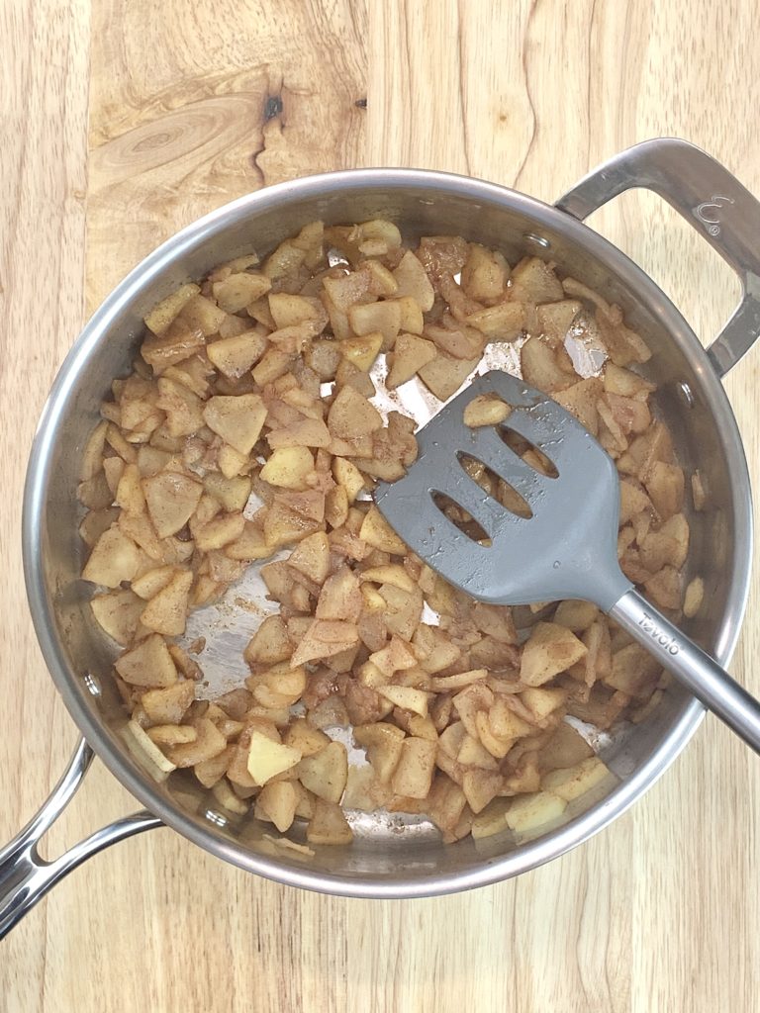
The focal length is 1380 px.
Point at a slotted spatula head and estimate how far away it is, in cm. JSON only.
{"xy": [513, 538], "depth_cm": 54.2}
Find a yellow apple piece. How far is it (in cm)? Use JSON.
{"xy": [549, 652], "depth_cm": 55.0}
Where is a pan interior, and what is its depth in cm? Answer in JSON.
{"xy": [242, 605], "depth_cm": 57.2}
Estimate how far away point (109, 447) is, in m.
0.557
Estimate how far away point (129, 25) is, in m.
0.566
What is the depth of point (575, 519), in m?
0.539
